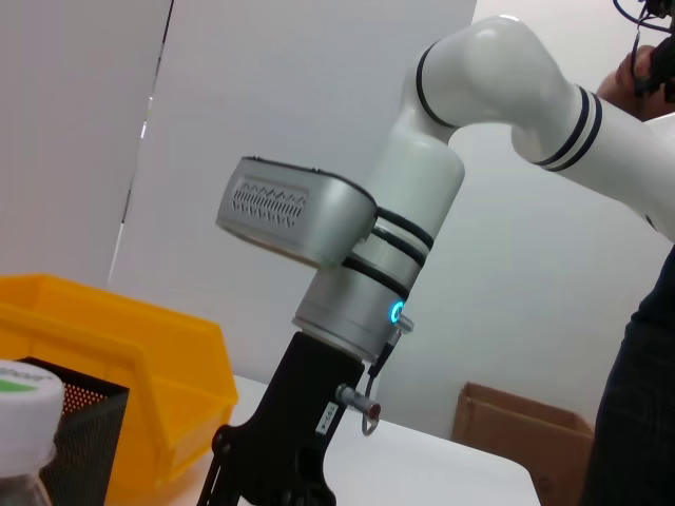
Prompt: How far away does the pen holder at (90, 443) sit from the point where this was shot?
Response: 36 cm

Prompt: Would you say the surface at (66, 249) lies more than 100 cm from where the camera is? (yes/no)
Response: no

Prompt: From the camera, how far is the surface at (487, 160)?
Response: 258 cm

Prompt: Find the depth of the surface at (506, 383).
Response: 263 cm

